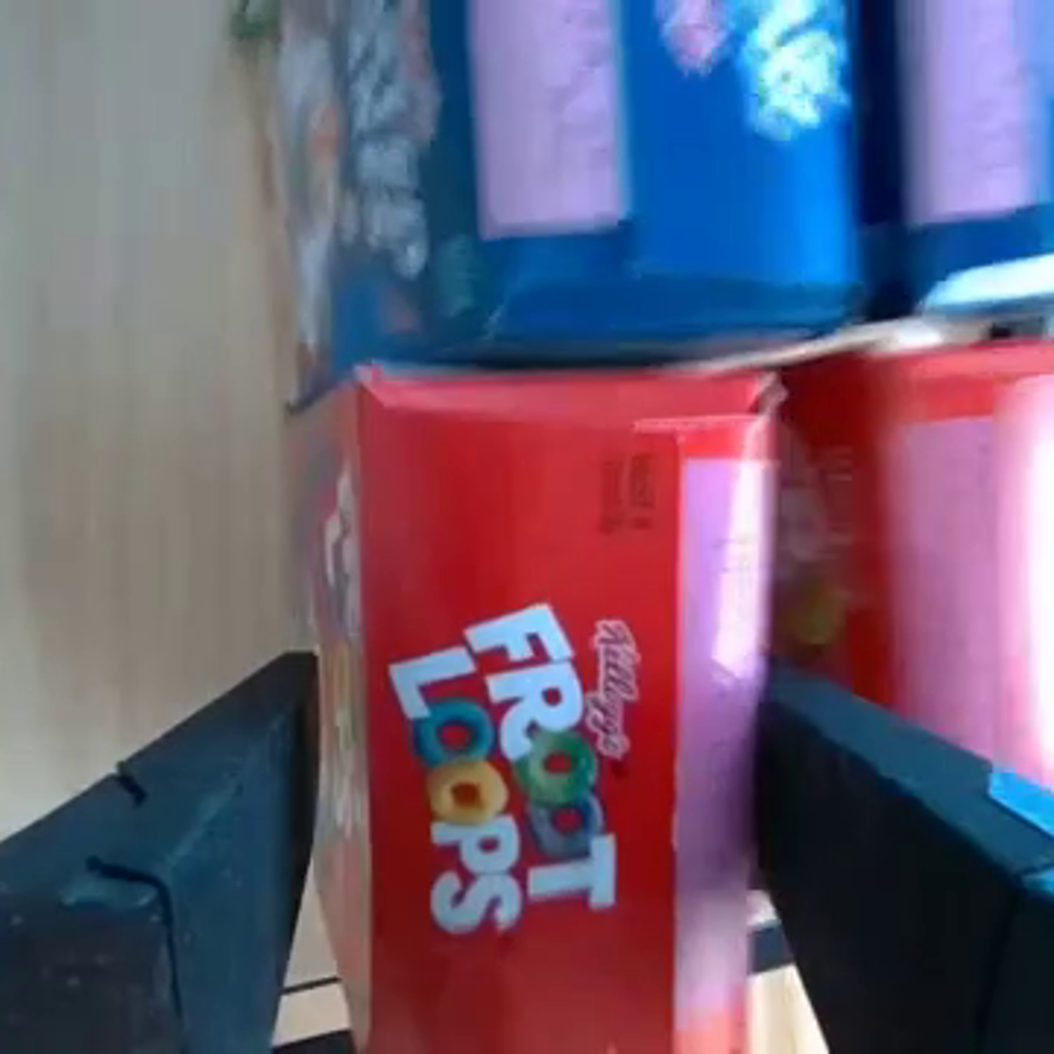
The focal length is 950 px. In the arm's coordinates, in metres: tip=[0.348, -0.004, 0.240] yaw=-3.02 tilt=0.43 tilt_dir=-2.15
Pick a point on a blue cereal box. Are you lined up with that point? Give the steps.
Blue cereal box: at (569, 159)
Where the gripper would land: (540, 691)
Offset right in the image ~ -0.006 m, ignoring height (the point only appears right of the landing spot because of the viewpoint)
Offset up in the image ~ 0.053 m
Image right, in the arm's axes = (cos(yaw), sin(yaw)) = (cos(-3.02), sin(-3.02)) = (-0.993, -0.121)
Image up, in the arm's axes = (-sin(yaw), cos(yaw)) = (0.121, -0.993)
Move = offset right * image right + offset up * image up = -0.006 * (-0.993, -0.121) + 0.053 * (0.121, -0.993) = (0.012, -0.052) m
Target = tip + move = (0.348, -0.004) + (0.012, -0.052) = (0.360, -0.056) m
Distance to move = sqrt(0.012**2 + (-0.052)**2) = 0.053 m
Lined up (within 0.02 m)? 0.053 >= 0.02, so no
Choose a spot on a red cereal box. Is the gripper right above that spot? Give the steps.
Red cereal box: at (537, 502)
Where the gripper would land: (540, 691)
Offset right in the image ~ -0.009 m
Offset up in the image ~ 0.021 m
Image right, in the arm's axes = (cos(yaw), sin(yaw)) = (cos(-3.02), sin(-3.02)) = (-0.993, -0.121)
Image up, in the arm's axes = (-sin(yaw), cos(yaw)) = (0.121, -0.993)
Move = offset right * image right + offset up * image up = -0.009 * (-0.993, -0.121) + 0.021 * (0.121, -0.993) = (0.011, -0.020) m
Target = tip + move = (0.348, -0.004) + (0.011, -0.020) = (0.359, -0.024) m
Distance to move = sqrt(0.011**2 + (-0.020)**2) = 0.023 m
Lined up (within 0.02 m)? 0.023 >= 0.02, so no
